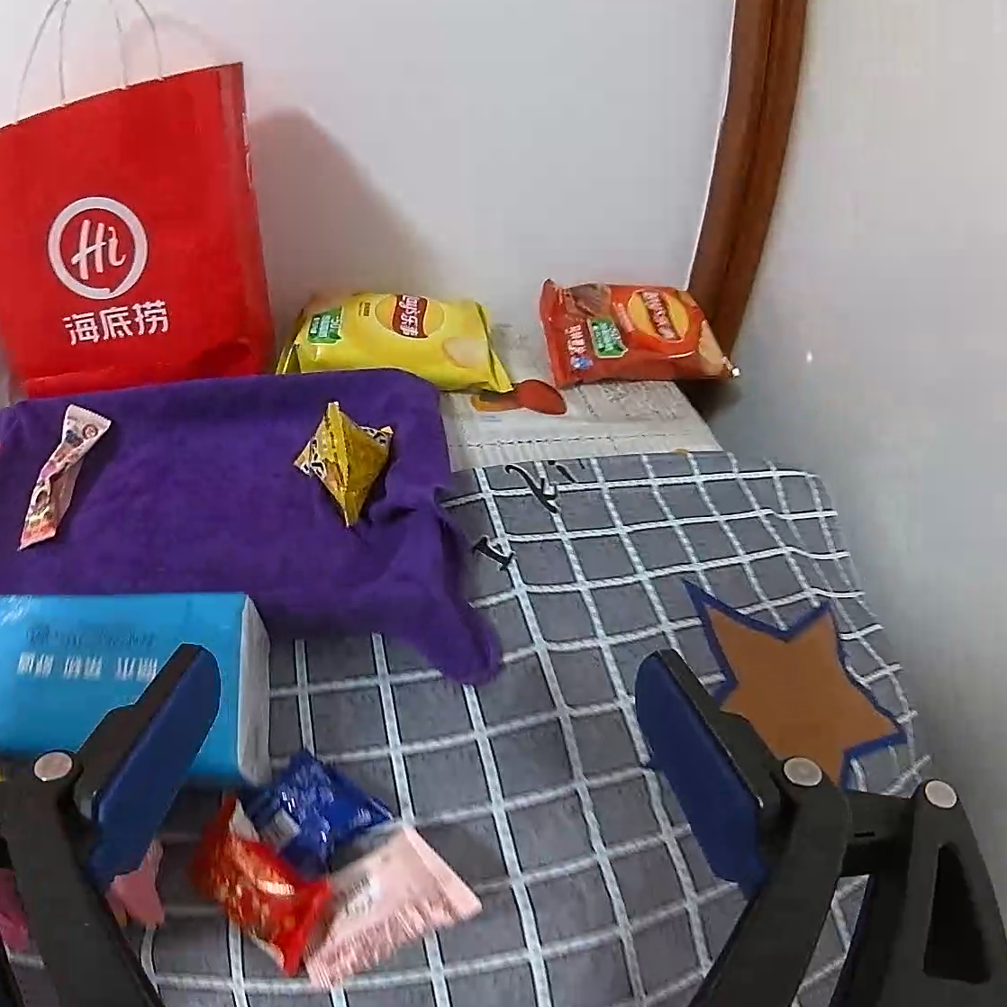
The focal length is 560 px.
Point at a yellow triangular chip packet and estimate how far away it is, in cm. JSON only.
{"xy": [350, 455], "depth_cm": 32.5}
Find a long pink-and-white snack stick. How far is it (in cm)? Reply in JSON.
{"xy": [64, 464], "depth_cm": 34.3}
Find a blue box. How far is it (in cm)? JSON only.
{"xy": [112, 682], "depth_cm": 20.5}
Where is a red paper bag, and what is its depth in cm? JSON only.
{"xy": [121, 248], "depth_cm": 32.9}
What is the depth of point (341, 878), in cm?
19.3
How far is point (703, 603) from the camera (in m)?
0.315
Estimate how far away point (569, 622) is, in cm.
30.3
